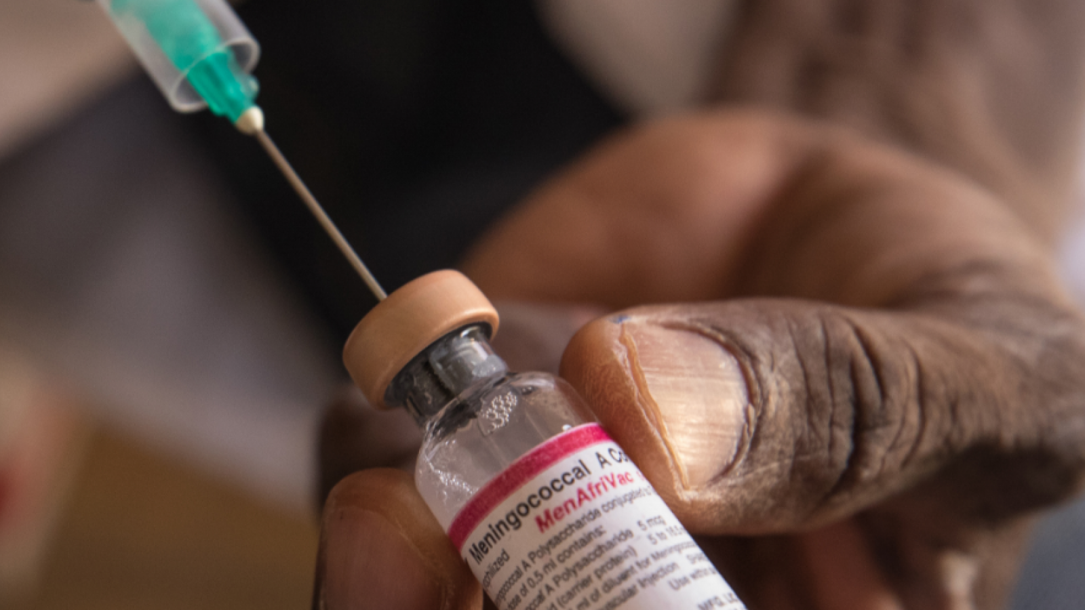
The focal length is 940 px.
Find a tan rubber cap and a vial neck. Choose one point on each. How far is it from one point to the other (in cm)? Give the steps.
Tan rubber cap: pixel (411, 328), depth ≈ 8.3 cm
Vial neck: pixel (446, 373), depth ≈ 8.7 cm
Offset in the image plane ≈ 0.5 cm
Depth offset = 8.7 - 8.3 = 0.4 cm
Straight-line distance = sqrt(offset in the image plane^2 + depth offset^2) = sqrt(0.5^2 + 0.4^2) = 0.6 cm
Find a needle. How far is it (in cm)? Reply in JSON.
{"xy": [320, 214], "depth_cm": 9.3}
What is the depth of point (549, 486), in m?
0.079
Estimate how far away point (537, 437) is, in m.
0.082
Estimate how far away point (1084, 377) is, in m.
0.110
